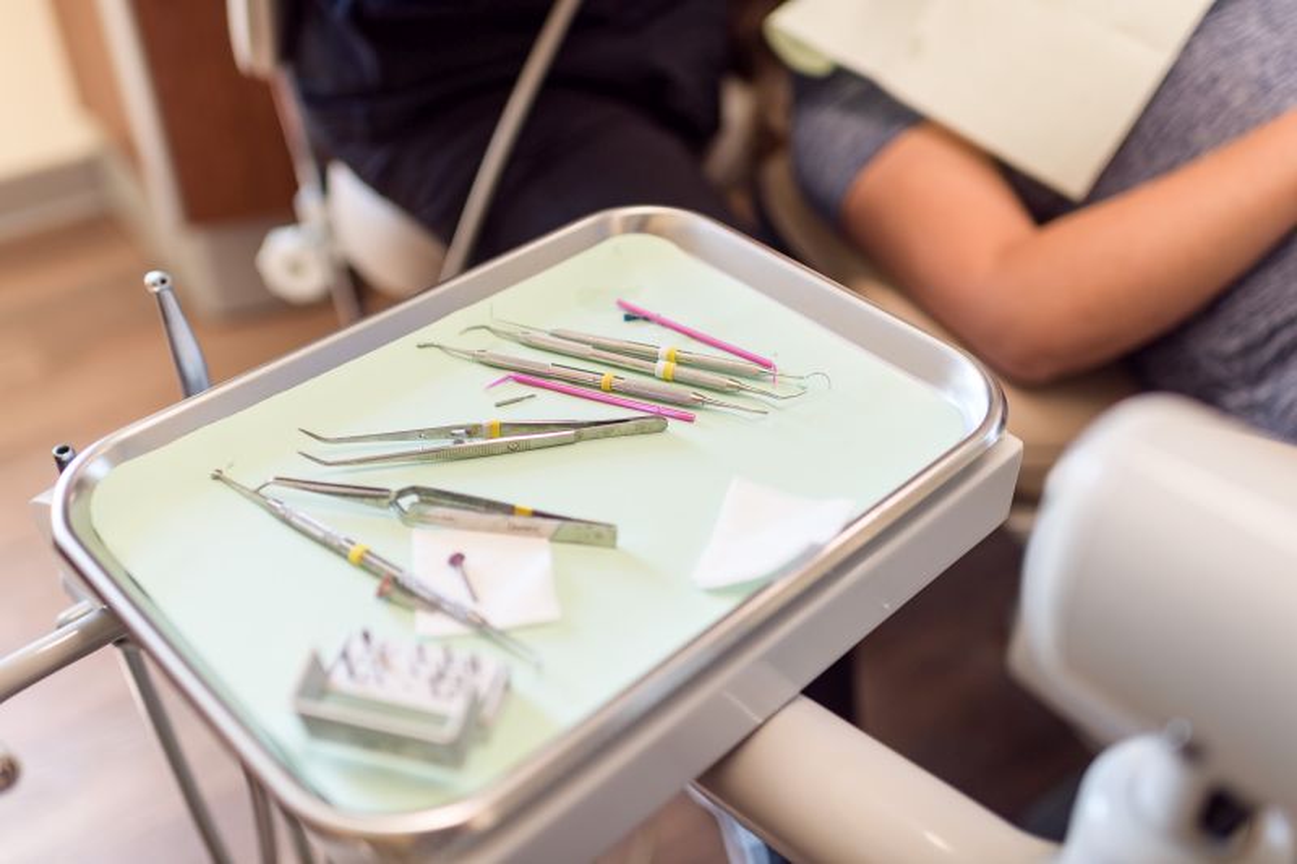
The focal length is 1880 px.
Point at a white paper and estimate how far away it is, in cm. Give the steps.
Location: (766, 532)
Edges: (694, 566), (848, 500)
Size in pixels = √((848 − 694)² + (566 − 500)²) = 168 px
Physical size ≈ 6.3 cm
Depth = focal length × physical size ÷ size in pixels = 1880 × 6.3 ÷ 168 = 70.5 cm
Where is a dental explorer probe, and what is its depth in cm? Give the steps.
Location: (590, 378)
Edges: (419, 346), (766, 410)
Size in pixels = √((766 − 419)² + (410 − 346)²) = 353 px
Physical size ≈ 14.5 cm
Depth = focal length × physical size ÷ size in pixels = 1880 × 14.5 ÷ 353 = 77.2 cm
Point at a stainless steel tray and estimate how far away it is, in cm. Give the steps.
Location: (670, 675)
Edges: (171, 675), (994, 389)
Size in pixels = √((994 − 171)² + (675 − 389)²) = 871 px
Physical size ≈ 32.4 cm
Depth = focal length × physical size ÷ size in pixels = 1880 × 32.4 ÷ 871 = 69.9 cm
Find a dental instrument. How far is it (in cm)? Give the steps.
Location: (490, 436)
Edges: (299, 453), (665, 423)
Size in pixels = √((665 − 299)² + (453 − 423)²) = 367 px
Physical size ≈ 14.7 cm
Depth = focal length × physical size ÷ size in pixels = 1880 × 14.7 ÷ 367 = 75.3 cm
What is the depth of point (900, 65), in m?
1.081
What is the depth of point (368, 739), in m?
0.627
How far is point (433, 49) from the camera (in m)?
1.120
